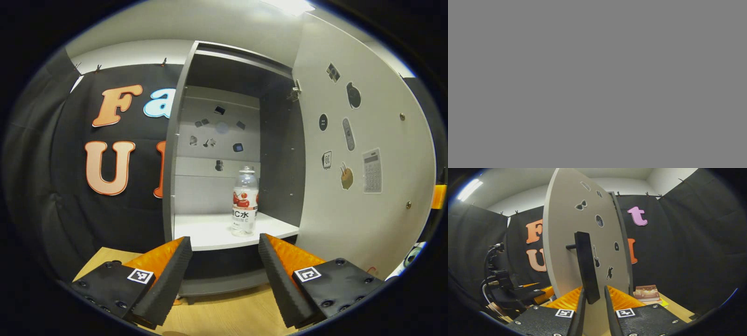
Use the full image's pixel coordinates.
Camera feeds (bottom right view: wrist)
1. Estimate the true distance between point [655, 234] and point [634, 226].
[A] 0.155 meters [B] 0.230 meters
[B] 0.230 meters
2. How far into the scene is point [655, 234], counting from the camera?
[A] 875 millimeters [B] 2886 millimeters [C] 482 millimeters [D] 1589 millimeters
[A] 875 millimeters
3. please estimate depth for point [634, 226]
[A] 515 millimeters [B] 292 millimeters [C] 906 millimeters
[C] 906 millimeters
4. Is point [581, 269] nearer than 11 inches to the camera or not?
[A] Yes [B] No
[A] Yes
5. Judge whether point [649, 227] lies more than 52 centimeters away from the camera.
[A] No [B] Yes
[B] Yes
